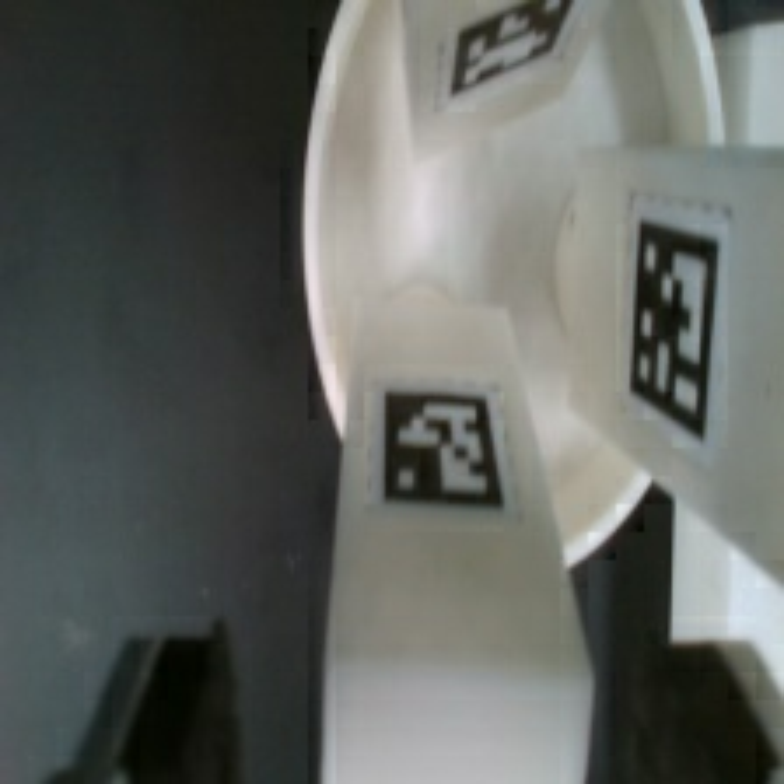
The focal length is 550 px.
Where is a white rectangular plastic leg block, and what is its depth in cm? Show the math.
Pixel: (446, 526)
Endpoints: (341, 539), (558, 547)
Size in the image = √((558 − 341)² + (547 − 539)²) = 217 px
True size ≈ 3.5 cm
Depth = focal length × true size / size in the image = 550 × 3.5 / 217 = 8.9 cm
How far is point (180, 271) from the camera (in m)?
0.166
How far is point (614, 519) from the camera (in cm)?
15.0
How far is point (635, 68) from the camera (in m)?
0.149
